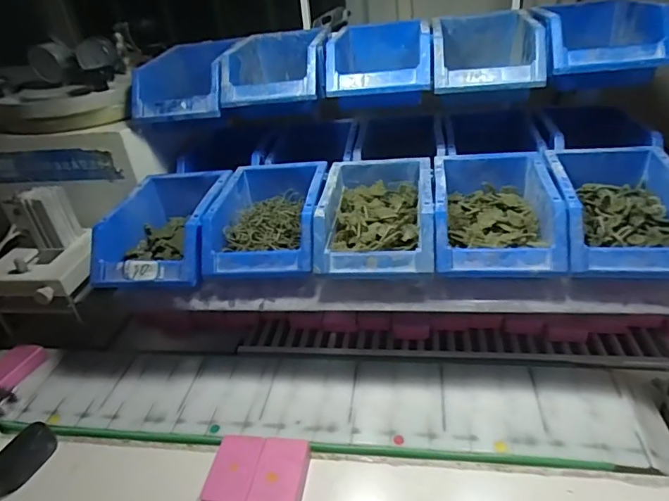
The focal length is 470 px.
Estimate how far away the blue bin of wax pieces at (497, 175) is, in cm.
52.0
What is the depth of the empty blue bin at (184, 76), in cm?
67.2
